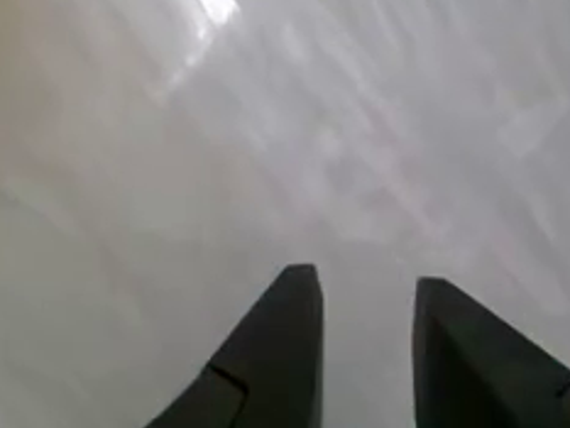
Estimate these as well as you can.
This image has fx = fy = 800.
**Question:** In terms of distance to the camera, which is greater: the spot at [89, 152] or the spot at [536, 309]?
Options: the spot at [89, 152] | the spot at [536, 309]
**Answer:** the spot at [536, 309]

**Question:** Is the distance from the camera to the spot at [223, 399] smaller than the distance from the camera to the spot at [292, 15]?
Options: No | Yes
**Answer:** Yes

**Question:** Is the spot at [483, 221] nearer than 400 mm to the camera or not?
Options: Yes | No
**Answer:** Yes

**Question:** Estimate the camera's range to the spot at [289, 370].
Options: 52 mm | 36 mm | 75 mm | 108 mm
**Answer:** 75 mm

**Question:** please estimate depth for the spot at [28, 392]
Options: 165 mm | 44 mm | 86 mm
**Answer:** 165 mm

